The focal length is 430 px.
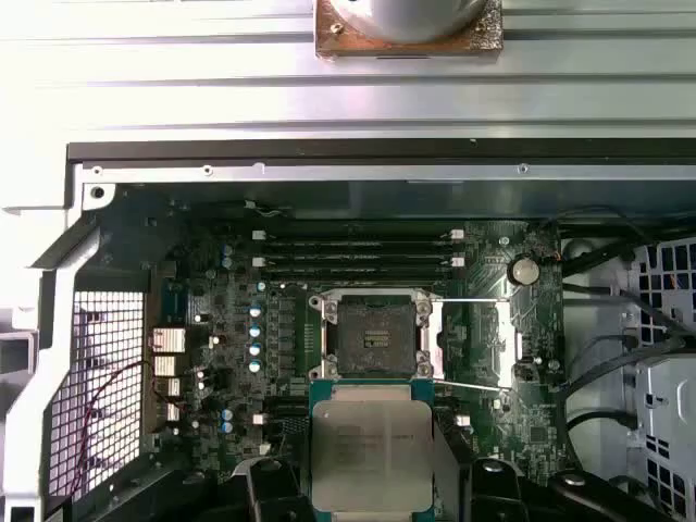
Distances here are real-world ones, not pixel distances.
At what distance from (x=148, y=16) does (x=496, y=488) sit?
1.445 feet

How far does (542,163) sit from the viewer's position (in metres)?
0.18

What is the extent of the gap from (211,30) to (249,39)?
0.115ft

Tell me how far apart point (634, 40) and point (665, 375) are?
0.926 feet

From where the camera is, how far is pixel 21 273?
0.667ft

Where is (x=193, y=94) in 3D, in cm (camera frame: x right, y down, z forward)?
(-13.1, -14.8, 36.9)

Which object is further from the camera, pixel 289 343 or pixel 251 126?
pixel 251 126

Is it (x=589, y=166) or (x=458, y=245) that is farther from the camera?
(x=458, y=245)

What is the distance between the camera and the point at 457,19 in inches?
13.38

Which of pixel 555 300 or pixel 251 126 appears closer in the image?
pixel 555 300

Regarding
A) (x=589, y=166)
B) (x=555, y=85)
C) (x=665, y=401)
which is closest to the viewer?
(x=589, y=166)

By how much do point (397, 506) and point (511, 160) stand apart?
0.474 ft

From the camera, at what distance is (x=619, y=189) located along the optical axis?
0.811 ft

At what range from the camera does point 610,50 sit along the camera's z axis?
1.177 ft

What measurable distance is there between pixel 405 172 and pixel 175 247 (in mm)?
219

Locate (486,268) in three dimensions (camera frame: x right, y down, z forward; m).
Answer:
(0.108, 0.002, 0.332)

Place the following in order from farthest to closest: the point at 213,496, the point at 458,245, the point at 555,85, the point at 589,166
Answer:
the point at 555,85 > the point at 458,245 > the point at 589,166 > the point at 213,496

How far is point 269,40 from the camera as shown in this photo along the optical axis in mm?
371

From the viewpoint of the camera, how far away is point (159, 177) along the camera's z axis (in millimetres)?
190

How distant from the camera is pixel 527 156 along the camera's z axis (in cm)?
18.5

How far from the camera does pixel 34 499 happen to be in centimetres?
18.2

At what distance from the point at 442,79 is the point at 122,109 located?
27.6 cm

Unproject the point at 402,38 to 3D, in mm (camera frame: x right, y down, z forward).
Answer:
(47, -185, 350)
